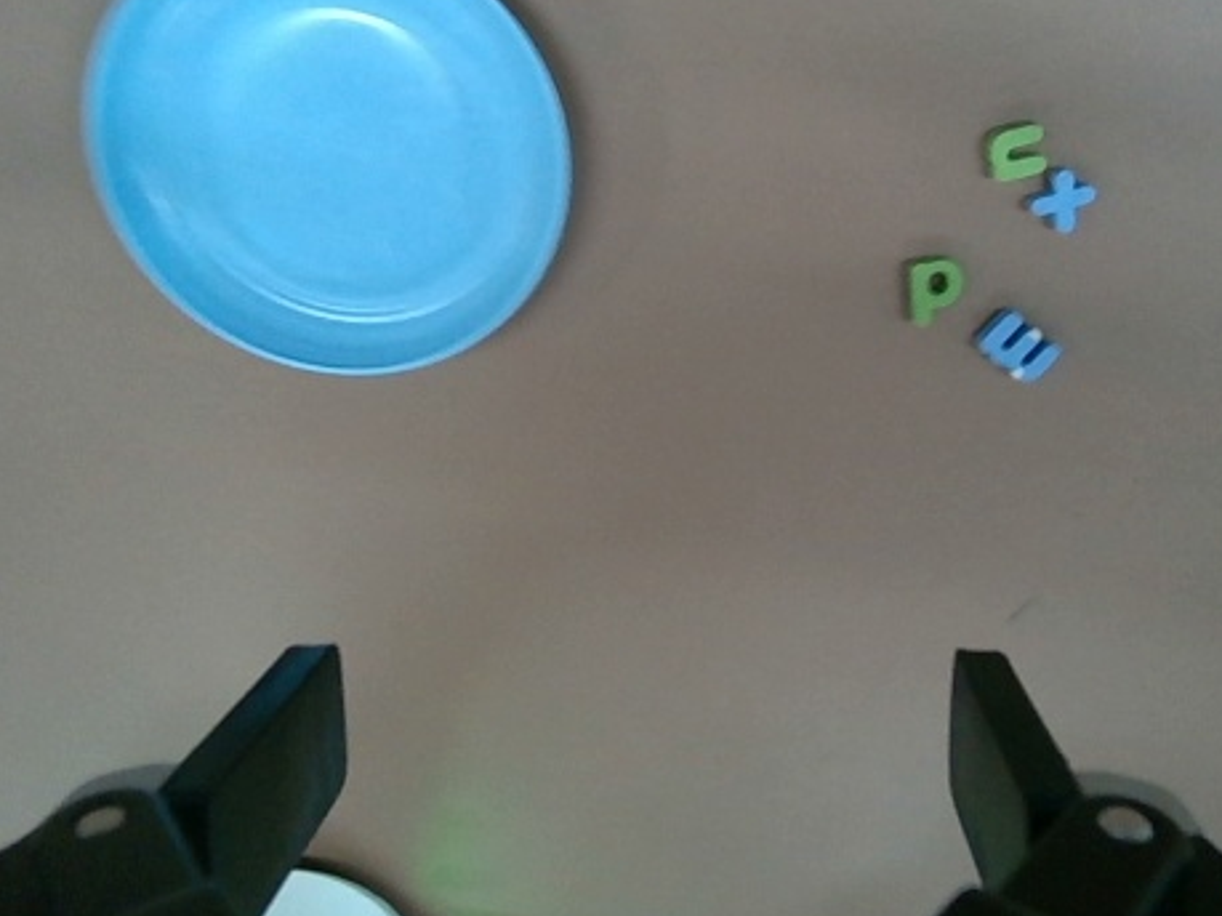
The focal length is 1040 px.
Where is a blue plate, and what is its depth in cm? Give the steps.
Position in the image: (334, 161)
Edges: (86, 142), (568, 142)
Apparent span = 568 − 86 = 482 px
Real span ≈ 19.9 cm
Distance from the camera = focal length × real span ÷ apparent span = 1040 × 19.9 ÷ 482 = 42.9 cm
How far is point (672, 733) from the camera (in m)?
0.592
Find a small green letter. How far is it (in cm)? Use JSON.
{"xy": [935, 280], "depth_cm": 49.5}
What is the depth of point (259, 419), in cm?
50.5
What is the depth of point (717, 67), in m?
0.452
